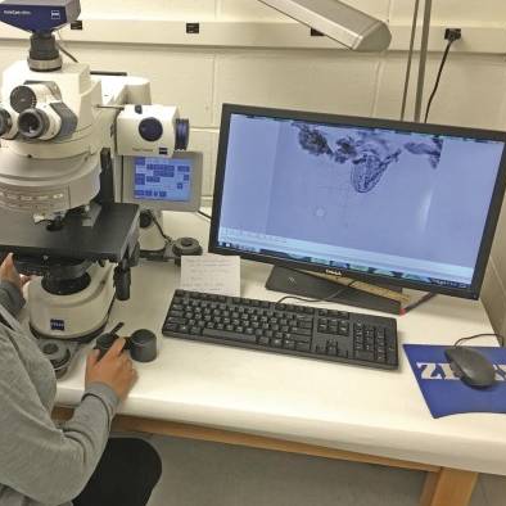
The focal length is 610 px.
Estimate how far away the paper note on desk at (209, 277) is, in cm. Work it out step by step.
Opposite edges: (180, 270), (240, 277)
True size ≈ 14.0 cm
Size in the image = √((240 - 180)² + (277 - 270)²) = 60 px
Depth = focal length × true size / size in the image = 610 × 14.0 / 60 = 142.3 cm
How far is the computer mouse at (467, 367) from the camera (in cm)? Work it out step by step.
Opposite edges: (451, 346), (490, 387)
True size ≈ 10.6 cm
Size in the image = √((490 - 451)² + (387 - 346)²) = 57 px
Depth = focal length × true size / size in the image = 610 × 10.6 / 57 = 113.4 cm
